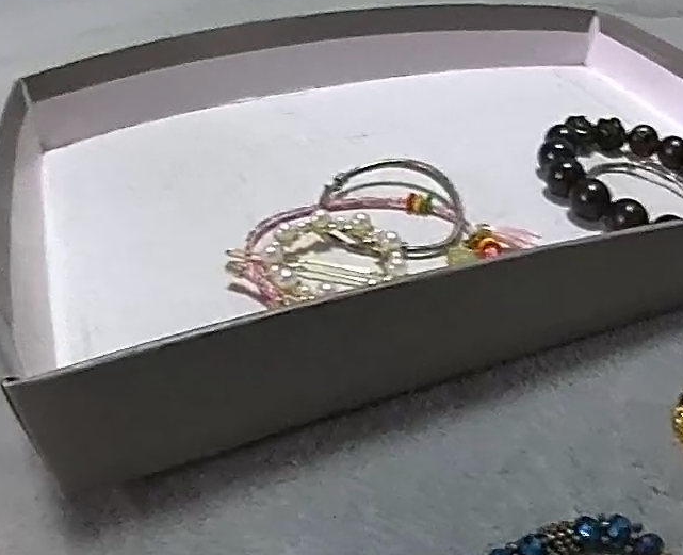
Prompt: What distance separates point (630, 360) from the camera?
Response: Roughly 16.0 centimeters.

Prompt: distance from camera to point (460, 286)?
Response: Point (460, 286) sits about 13.0 centimeters away.

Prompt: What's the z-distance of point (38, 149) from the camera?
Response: Close to 25.0 centimeters.

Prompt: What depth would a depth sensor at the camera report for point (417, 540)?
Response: Somewhere near 11.9 centimeters.

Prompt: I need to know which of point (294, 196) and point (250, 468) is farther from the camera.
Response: The farther one is point (294, 196).

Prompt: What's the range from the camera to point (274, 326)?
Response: The camera is 11.7 centimeters from point (274, 326).

